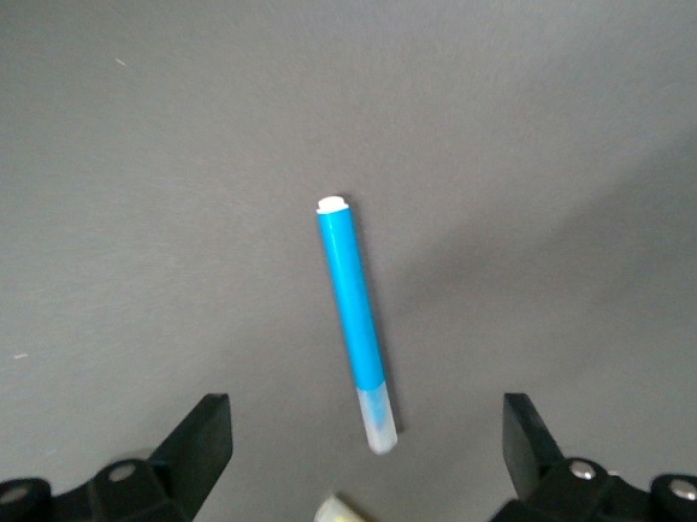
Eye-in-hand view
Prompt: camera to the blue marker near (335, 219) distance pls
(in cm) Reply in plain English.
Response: The camera sees the blue marker near (335, 219) at a depth of 21.7 cm.

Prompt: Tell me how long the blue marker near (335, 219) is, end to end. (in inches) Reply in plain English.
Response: End to end, the blue marker near (335, 219) spans about 5.3 in.

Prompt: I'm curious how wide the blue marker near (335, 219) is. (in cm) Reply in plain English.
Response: The width across the blue marker near (335, 219) works out to 1.5 cm.

